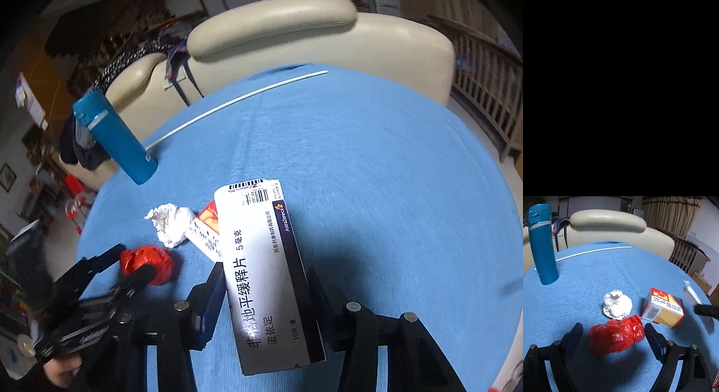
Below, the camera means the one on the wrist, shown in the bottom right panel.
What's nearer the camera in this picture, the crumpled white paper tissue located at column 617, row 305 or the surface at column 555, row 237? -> It's the crumpled white paper tissue located at column 617, row 305.
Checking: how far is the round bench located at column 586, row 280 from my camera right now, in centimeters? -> 23.7 cm.
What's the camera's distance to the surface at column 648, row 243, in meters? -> That's 0.620 m.
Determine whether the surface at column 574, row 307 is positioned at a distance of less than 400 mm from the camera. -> Yes
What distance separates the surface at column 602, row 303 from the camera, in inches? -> The camera is 7.5 in from the surface at column 602, row 303.
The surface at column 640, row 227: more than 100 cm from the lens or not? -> No
